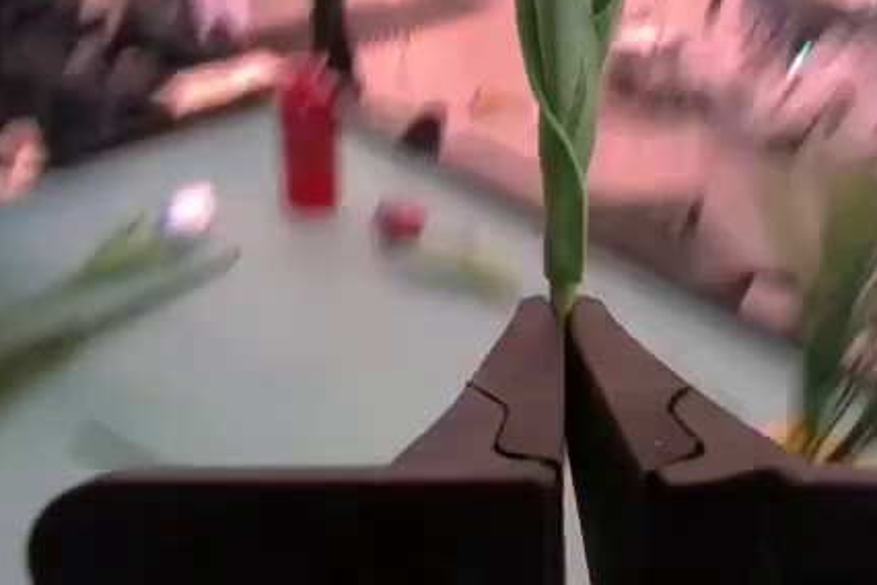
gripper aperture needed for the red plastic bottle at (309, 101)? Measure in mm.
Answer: Approximately 46 mm.
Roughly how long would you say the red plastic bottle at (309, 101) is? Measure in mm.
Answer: Probably 137 mm.
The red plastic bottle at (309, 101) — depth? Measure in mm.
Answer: It's about 567 mm away.
